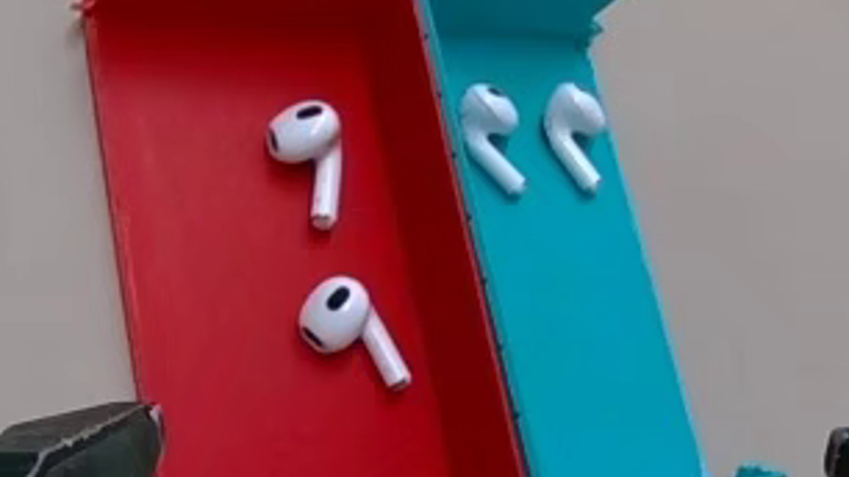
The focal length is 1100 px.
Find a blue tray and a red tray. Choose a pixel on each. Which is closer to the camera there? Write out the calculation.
Blue tray: at (611, 445), depth: about 28.0 cm
Red tray: at (303, 472), depth: about 24.2 cm
Compare the depths: 24.2 < 28.0
Closer to the camera: red tray
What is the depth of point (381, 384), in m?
0.257
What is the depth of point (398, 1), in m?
0.270
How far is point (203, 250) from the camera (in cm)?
25.2
